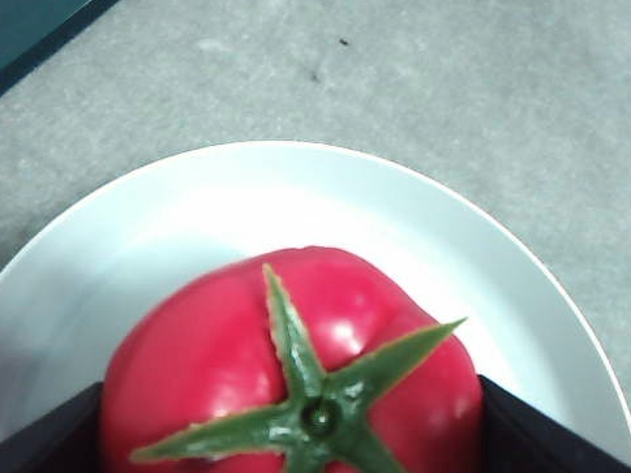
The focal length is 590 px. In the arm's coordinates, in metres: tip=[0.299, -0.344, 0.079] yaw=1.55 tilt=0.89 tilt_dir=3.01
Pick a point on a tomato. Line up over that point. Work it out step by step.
Tomato: at (290, 424)
Spot straight below the gripper: (297, 395)
Gap right in the image ≈ -0.005 m
Gap up in the image ≈ -0.012 m
Image right, in the arm's axes = (cos(yaw), sin(yaw)) = (cos(1.55), sin(1.55)) = (0.021, 1.000)
Image up, in the arm's axes = (-sin(yaw), cos(yaw)) = (-1.000, 0.021)
Move = gap right × image right + gap up × image up = -0.005 × (0.021, 1.000) + (-0.012) × (-1.000, 0.021) = (0.012, -0.005) m
Target = tip + move = (0.299, -0.344) + (0.012, -0.005) = (0.311, -0.349) m
Distance to move = √(0.012² + (-0.005)²) = 0.013 m
Lined up to begin with (within 0.02 m)? 0.013 < 0.02, so yes
